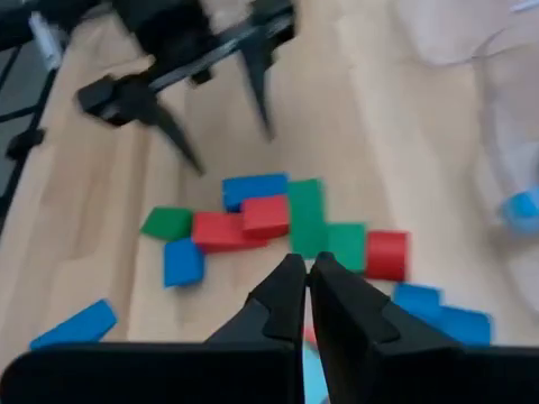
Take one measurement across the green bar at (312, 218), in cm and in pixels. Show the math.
Real size ≈ 2.8 cm
Edge pixels: (291, 220), (325, 218)
Size in the image = √((325 − 291)² + (220 − 218)²) = 34 px
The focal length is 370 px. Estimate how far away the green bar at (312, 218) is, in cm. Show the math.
Depth = focal length × real size ÷ size in the image = 370 × 2.8 ÷ 34 = 30.5 cm
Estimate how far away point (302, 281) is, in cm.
8.4
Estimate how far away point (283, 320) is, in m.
0.065
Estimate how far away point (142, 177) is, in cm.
39.7
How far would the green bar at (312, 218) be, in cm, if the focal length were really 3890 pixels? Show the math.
Depth = focal length × real size ÷ size in the image = 3890 × 2.8 ÷ 34 = 320.4 cm
